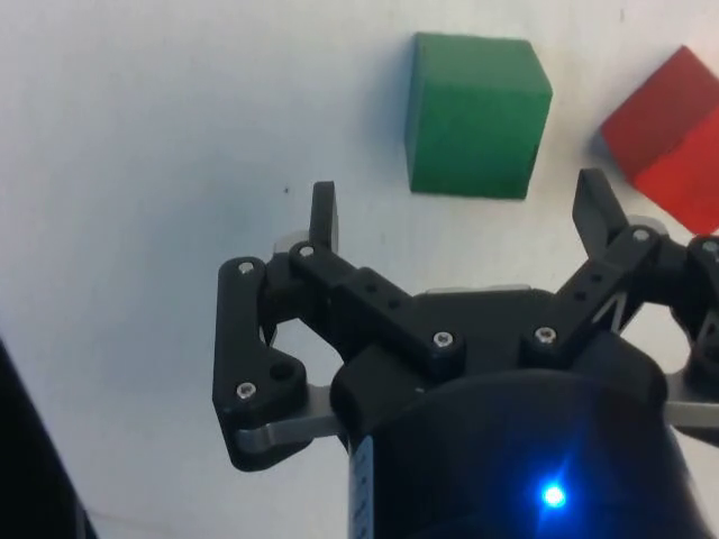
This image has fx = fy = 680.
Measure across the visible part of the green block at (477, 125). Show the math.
Actual size ≈ 6.7 cm
Edge pixels: (472, 194), (484, 39)
Apparent size = √((484 − 472)² + (194 − 39)²) = 155 px
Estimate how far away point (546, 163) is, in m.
0.34
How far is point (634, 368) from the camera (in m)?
0.13
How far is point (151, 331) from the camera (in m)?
0.41
